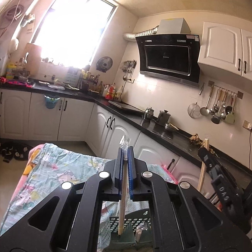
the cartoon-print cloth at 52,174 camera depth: 0.385 metres
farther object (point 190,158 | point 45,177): point 190,158
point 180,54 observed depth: 1.034 metres
